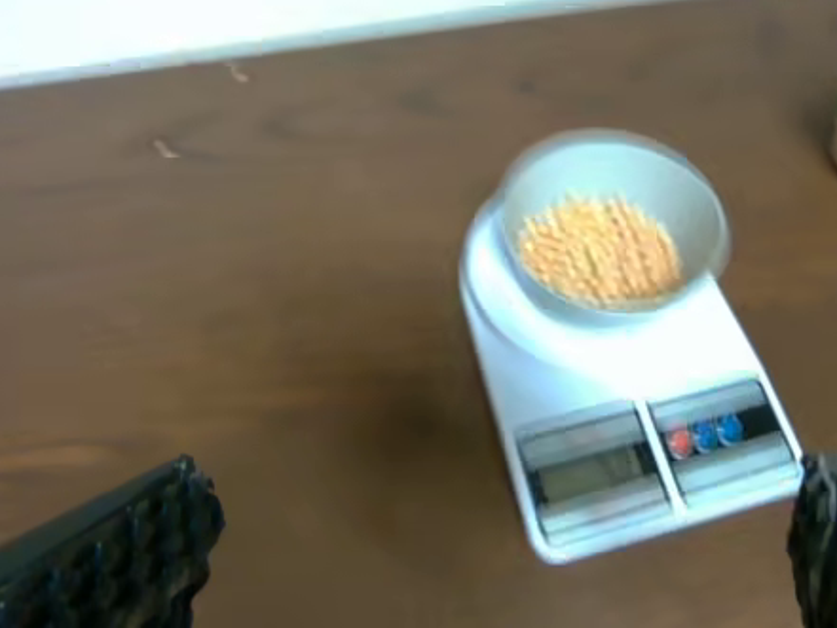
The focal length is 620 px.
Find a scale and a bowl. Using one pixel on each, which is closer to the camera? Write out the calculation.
Scale: at (650, 444), depth ≈ 32.5 cm
Bowl: at (587, 164), depth ≈ 36.3 cm
Comparison: 32.5 < 36.3
Closer: scale
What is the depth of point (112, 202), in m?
0.424
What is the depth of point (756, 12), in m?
0.609
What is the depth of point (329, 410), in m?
0.344
